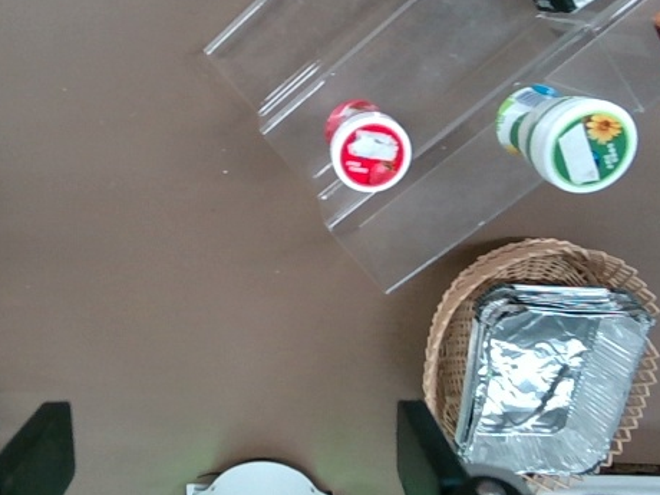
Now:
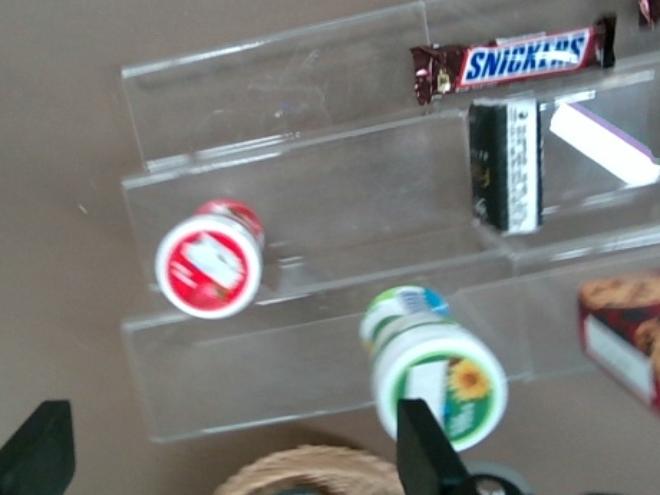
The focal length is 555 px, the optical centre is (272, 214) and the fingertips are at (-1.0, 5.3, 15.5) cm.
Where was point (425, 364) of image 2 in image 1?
[567, 132]
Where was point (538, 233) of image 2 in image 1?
out of view
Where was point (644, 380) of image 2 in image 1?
out of view
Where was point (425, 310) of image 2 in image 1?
[543, 99]
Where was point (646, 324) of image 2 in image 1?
out of view
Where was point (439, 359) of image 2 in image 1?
[576, 124]
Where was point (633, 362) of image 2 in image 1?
out of view
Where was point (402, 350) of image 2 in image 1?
[545, 133]
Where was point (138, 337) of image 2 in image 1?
[339, 229]
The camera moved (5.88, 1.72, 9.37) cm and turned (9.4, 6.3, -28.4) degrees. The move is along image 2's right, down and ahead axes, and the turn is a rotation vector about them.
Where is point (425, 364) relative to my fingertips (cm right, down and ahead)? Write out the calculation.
Same point in image 1: (567, 132)
Lens distortion: small
With the camera's turn undone = (567, 132) rotated by (-9.4, -6.3, 28.4) degrees = (479, 351)
Shift in x = 479 − 425 = 54 px
Pixels from centre = 479 − 272 = 207 px
Depth = (focal length × move right − pixels from centre × move ahead) / shift = (555 × 5.88 − 207 × 9.37) / 54 = (3263.4 − 1939.59) / 54 = 1323.81 / 54 = 24.5 cm
Right of the camera = (x − centre x) × depth / focal length = (425 − 272) × 24.5 / 555 = 6.8 cm
Down from the camera = (y − centre y) × depth / focal length = (364 − 214) × 24.5 / 555 = 6.6 cm
From the fingertips = (right, down, depth) − fingertips = (6.8, 6.6, 24.5) − (-1.0, 5.3, 15.5) = (7.8, 1.3, 9.0) cm
If I closed now, would that point be between the fingertips? no
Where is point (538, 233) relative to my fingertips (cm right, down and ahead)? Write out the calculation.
Same point in image 1: out of view, so can't triangulate
Depth by eye ≈ 32.4 cm
Right of the camera ≈ 15.7 cm
Down from the camera ≈ 1.1 cm
From the fingertips = (right, down, depth) − fingertips = (15.7, 1.1, 32.4) − (-1.0, 5.3, 15.5) = (16.7, -4.2, 16.9) cm
If I closed now, would that point be between the fingertips? no
